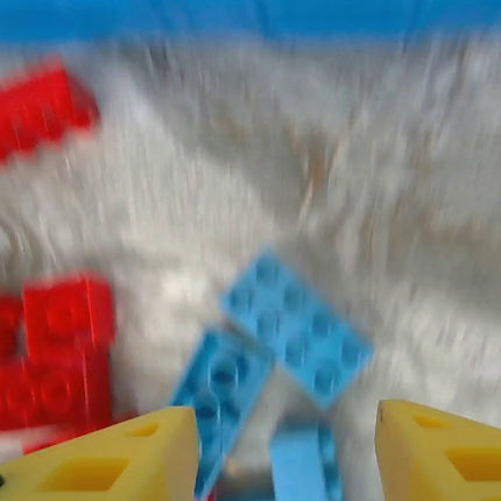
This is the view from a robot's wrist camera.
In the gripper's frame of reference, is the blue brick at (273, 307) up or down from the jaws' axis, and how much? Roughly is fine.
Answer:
3 centimeters down
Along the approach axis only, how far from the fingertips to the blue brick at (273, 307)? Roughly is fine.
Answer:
10 centimeters
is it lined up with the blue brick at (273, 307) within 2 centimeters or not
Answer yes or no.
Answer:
no
